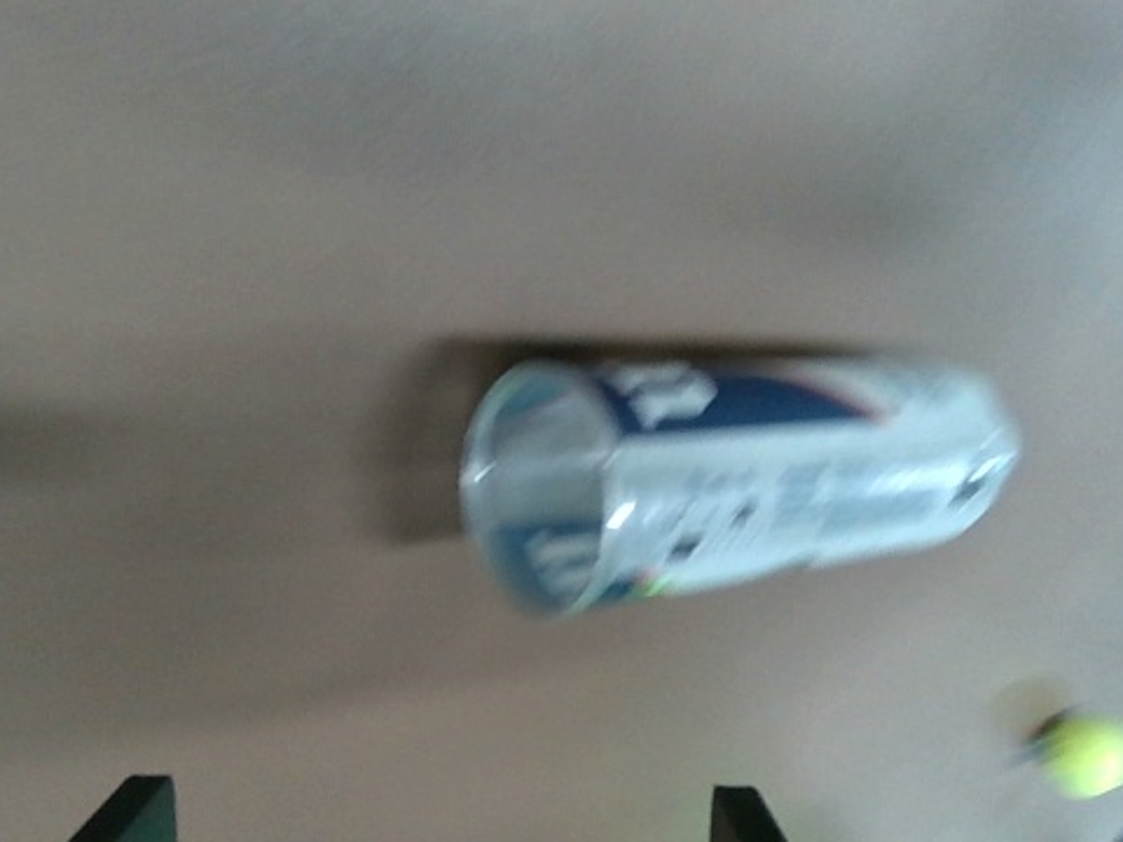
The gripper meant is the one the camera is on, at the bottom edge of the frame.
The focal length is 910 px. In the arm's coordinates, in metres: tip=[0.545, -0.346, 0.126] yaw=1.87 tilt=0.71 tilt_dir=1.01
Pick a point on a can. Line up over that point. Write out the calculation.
Can: at (621, 482)
Where the gripper would land: (228, 473)
Error right in the picture ≈ 0.093 m
Error up in the picture ≈ 0.002 m
Picture right, in the arm's axes = (cos(yaw), sin(yaw)) = (cos(1.87), sin(1.87)) = (-0.295, 0.956)
Picture up, in the arm's axes = (-sin(yaw), cos(yaw)) = (-0.956, -0.295)
Move = error right × picture right + error up × picture up = 0.093 × (-0.295, 0.956) + 0.002 × (-0.956, -0.295) = (-0.029, 0.088) m
Target = tip + move = (0.545, -0.346) + (-0.029, 0.088) = (0.516, -0.258) m
Length of the move = √((-0.029)² + 0.088²) = 0.093 m
Lined up before the move (within 0.02 m)? 0.093 ≥ 0.02, so no
